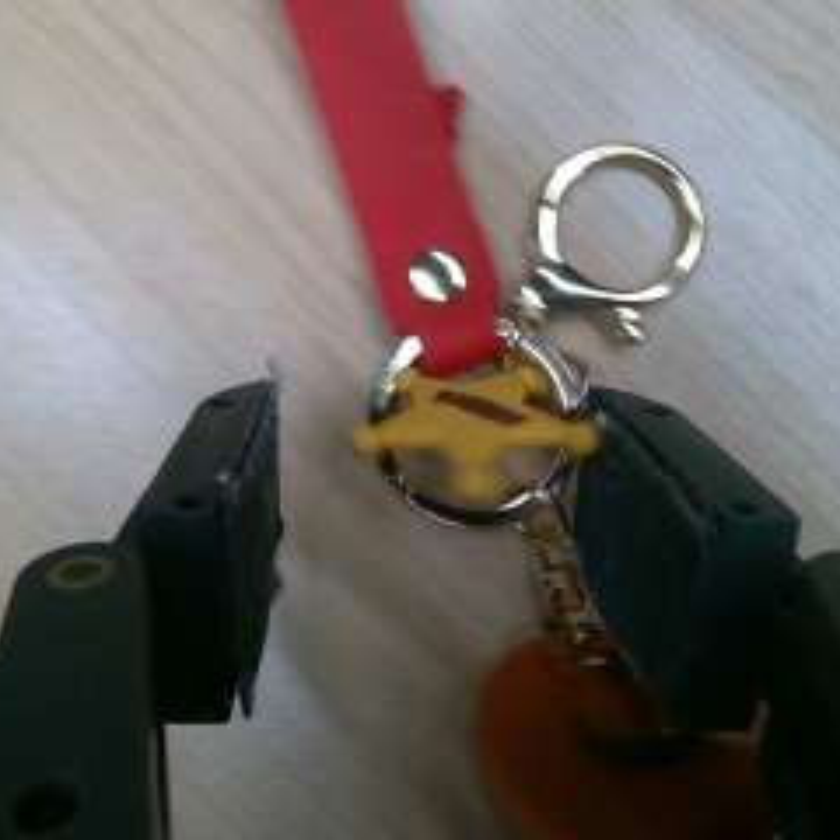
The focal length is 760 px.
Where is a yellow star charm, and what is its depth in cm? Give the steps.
Location: (467, 421)
Edge pixels: (477, 383), (477, 502)
Span in the image = 502 − 383 = 119 px
Real span ≈ 1.5 cm
Distance from the camera = focal length × real span / span in the image = 760 × 1.5 / 119 = 9.6 cm
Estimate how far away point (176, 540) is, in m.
0.070
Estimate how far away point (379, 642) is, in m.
0.116
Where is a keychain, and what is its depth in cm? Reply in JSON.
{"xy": [600, 775], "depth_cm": 8.9}
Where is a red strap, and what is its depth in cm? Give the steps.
Location: (386, 113)
Edge pixels: (350, 193), (453, 159)
Span in the image = √((453 − 350)² + (193 − 159)²) = 108 px
Real span ≈ 1.6 cm
Distance from the camera = focal length × real span / span in the image = 760 × 1.6 / 108 = 11.3 cm
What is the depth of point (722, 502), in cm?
6.9
